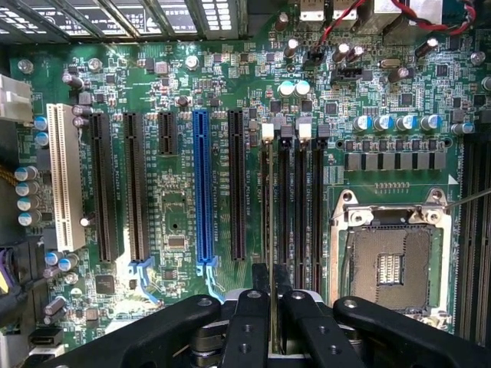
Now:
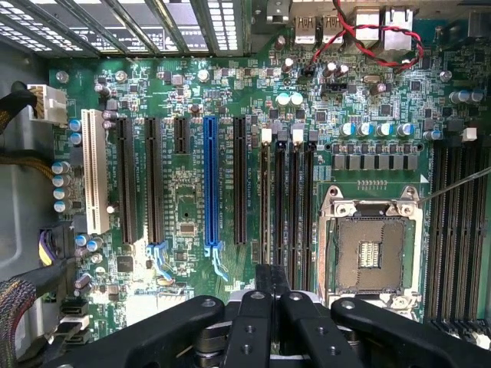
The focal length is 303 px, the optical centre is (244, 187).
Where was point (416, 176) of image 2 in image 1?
[444, 177]
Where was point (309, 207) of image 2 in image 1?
[319, 215]
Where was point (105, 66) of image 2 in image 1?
[76, 53]
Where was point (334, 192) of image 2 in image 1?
[348, 196]
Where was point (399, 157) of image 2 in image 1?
[423, 155]
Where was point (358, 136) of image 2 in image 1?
[375, 131]
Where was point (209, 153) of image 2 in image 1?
[199, 154]
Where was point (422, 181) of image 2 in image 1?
[450, 182]
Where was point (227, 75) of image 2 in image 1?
[220, 61]
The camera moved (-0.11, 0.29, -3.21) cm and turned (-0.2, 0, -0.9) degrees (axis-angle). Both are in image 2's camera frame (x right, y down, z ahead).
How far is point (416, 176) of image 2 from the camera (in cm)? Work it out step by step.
In image 1: (444, 177)
Lens distortion: small
Corrected for the turn = (444, 177) rotated by (0.2, 0, 0.9) degrees = (444, 179)
Shift in x = 444 - 416 = 28 px
Pixels from centre = 444 - 244 = 200 px
Depth = (focal length * move right - pixels from centre * move ahead) / shift = (303 * (-0.11) - 200 * (-3.21)) / 28 = (-33.33 - (-642)) / 28 = 608.67 / 28 = 21.7 cm
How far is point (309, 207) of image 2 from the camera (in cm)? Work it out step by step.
In image 1: (319, 215)
Lens distortion: small
Corrected for the turn = (319, 215) rotated by (0.2, 0, 0.9) degrees = (319, 215)
Shift in x = 319 - 309 = 10 px
Pixels from centre = 319 - 244 = 75 px
Depth = (focal length * move right - pixels from centre * move ahead) / shift = (303 * (-0.11) - 75 * (-3.21)) / 10 = (-33.33 - (-240.75)) / 10 = 207.42 / 10 = 20.7 cm
